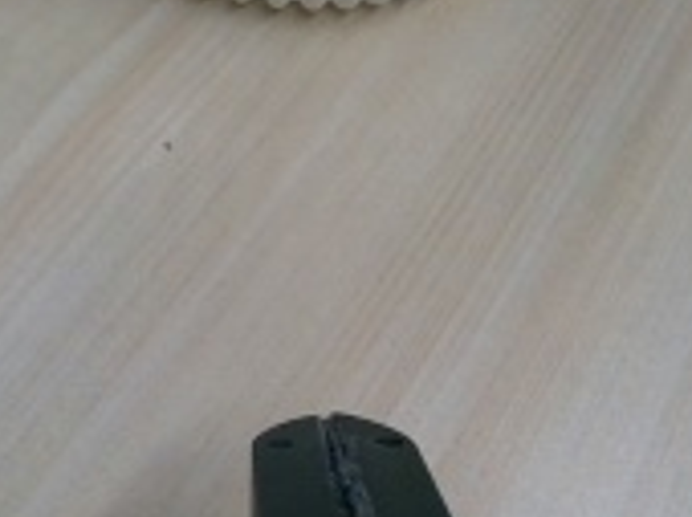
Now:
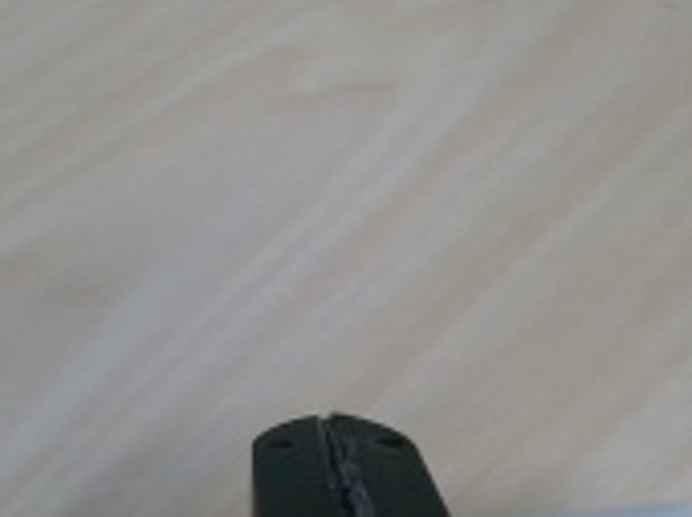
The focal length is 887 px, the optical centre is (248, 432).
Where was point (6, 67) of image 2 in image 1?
out of view
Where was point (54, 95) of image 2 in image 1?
out of view
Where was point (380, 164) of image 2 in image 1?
out of view
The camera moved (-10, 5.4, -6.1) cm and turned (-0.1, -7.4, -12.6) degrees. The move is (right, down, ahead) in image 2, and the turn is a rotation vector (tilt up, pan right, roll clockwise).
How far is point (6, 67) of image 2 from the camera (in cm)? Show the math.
Match in image 1: out of view, so can't triangulate
Depth by eye ≈ 19.3 cm
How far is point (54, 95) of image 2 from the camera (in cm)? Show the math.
Match in image 1: out of view, so can't triangulate
Depth by eye ≈ 19.2 cm
